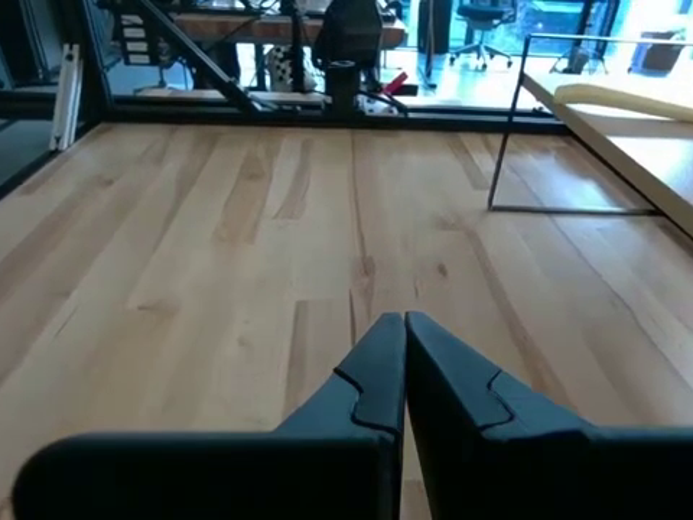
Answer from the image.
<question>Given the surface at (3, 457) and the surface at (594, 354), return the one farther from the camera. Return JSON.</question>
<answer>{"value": "surface at (594, 354)"}</answer>
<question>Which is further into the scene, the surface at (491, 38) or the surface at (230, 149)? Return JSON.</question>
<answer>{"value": "surface at (491, 38)"}</answer>
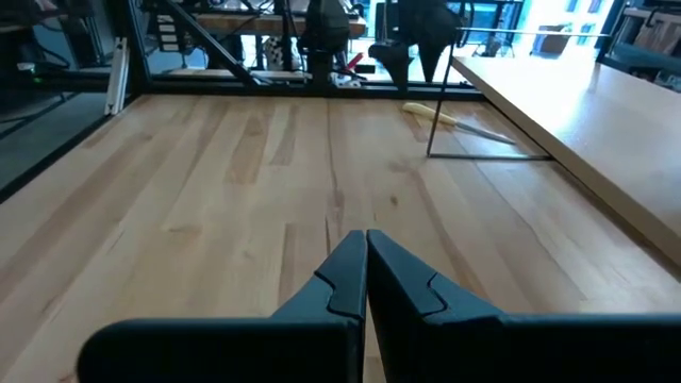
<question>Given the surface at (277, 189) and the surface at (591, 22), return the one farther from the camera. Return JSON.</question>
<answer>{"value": "surface at (591, 22)"}</answer>
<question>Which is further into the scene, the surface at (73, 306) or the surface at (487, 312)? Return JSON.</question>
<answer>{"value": "surface at (73, 306)"}</answer>
